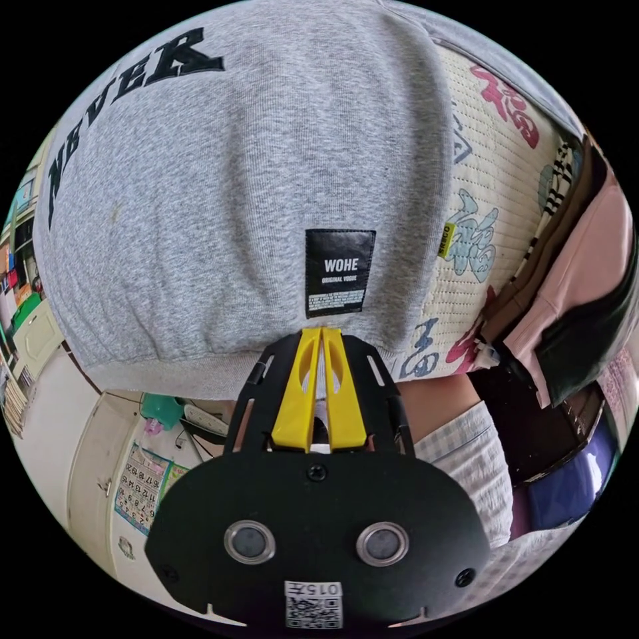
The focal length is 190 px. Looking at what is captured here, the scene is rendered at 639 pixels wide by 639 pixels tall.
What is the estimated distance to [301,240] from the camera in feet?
0.30

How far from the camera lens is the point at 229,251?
0.289ft

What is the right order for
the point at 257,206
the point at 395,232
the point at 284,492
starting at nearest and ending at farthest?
the point at 284,492 < the point at 257,206 < the point at 395,232

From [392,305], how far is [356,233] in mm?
56

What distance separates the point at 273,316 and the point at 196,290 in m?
0.05

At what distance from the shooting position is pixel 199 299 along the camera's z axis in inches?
3.90

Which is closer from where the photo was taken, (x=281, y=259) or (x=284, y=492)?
(x=284, y=492)

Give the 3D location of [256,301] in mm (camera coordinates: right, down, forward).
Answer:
(-39, -15, 105)

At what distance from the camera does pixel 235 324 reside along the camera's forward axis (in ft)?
0.36

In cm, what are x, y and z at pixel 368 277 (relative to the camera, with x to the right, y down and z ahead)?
(2.9, -3.1, 11.3)

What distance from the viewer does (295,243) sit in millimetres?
91

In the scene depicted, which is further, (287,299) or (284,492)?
(287,299)

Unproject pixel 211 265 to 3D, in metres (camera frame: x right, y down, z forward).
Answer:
(-0.062, -0.034, 0.090)

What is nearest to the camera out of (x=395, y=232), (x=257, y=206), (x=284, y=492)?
(x=284, y=492)

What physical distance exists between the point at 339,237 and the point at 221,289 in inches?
2.89

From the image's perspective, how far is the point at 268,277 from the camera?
0.10 m

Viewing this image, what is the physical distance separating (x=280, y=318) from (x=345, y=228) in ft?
0.21

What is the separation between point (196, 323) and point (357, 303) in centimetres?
10.8

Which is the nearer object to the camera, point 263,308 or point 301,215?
point 301,215

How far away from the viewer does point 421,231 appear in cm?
9.3

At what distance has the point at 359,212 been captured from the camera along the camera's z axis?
0.09 meters

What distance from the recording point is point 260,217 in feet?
0.25
